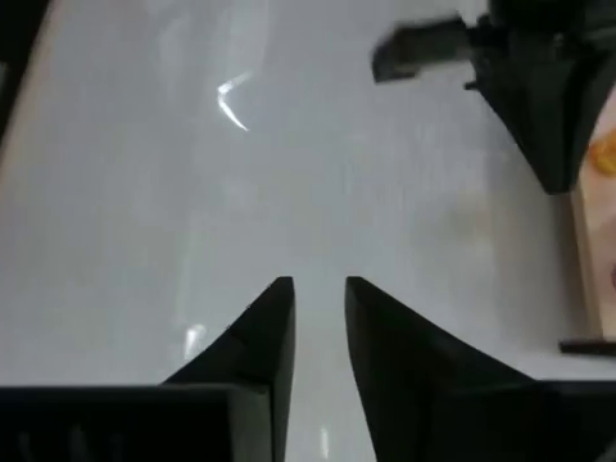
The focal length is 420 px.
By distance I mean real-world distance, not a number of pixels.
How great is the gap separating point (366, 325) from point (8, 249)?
1.084ft

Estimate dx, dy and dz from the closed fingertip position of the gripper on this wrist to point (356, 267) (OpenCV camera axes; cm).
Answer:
(3.5, 1.3, 24.6)

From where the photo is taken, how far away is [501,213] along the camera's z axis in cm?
39.7

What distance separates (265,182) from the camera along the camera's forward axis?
36.5 centimetres

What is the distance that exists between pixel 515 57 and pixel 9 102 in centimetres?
38.7

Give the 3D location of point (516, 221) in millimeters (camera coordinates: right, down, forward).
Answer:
(194, -9, 397)

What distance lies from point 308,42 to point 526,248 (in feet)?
0.946

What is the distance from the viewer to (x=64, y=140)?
34.5 cm

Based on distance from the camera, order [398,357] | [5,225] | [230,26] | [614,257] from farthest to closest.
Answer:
1. [230,26]
2. [614,257]
3. [5,225]
4. [398,357]

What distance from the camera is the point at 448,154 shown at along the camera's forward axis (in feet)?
1.335

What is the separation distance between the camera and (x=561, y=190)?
234mm

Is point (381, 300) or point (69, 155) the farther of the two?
point (69, 155)

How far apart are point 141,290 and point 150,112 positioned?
0.161m

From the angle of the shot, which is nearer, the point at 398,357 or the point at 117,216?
the point at 398,357

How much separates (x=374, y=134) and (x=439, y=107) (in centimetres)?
7.9

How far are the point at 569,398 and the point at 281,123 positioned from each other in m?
0.370

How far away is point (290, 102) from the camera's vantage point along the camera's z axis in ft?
1.295

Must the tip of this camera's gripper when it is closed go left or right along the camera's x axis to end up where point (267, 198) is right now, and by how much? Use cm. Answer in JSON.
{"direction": "left", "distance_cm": 4.1}

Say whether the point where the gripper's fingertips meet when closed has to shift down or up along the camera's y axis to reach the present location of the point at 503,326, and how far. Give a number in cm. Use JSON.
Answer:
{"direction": "down", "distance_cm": 6.4}

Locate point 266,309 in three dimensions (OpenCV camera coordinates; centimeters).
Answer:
(-0.8, 1.6, 8.3)

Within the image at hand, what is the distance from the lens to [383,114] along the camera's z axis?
1.337 feet

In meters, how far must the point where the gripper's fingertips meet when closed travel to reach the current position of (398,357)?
0.039

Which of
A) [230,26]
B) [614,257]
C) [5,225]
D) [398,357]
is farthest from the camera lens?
[230,26]

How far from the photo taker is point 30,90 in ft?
1.159

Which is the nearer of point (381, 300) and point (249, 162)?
point (381, 300)

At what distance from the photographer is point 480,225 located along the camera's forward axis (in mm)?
389

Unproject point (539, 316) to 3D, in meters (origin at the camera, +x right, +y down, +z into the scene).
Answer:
(0.202, 0.075, 0.371)
